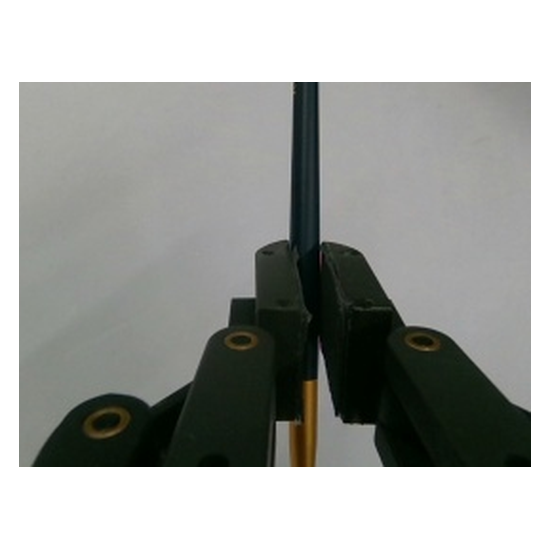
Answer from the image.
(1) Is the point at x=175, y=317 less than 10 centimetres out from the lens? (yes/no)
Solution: no
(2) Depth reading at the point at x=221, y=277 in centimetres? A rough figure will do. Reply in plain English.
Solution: 18 centimetres, roughly.
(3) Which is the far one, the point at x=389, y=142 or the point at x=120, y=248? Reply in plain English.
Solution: I think the point at x=389, y=142.
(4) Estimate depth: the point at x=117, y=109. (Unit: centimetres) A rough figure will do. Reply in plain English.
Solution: Somewhere near 21 centimetres.
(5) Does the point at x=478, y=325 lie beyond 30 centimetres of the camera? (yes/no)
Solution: no
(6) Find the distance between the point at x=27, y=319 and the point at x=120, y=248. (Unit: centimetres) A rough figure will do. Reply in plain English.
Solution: The distance is about 5 centimetres.
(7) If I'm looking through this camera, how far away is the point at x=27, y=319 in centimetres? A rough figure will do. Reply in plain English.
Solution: Roughly 16 centimetres.
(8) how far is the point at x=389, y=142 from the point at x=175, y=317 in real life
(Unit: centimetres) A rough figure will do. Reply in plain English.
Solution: Looks like 15 centimetres.
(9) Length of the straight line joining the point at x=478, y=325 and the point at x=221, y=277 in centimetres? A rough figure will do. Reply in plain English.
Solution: approx 12 centimetres
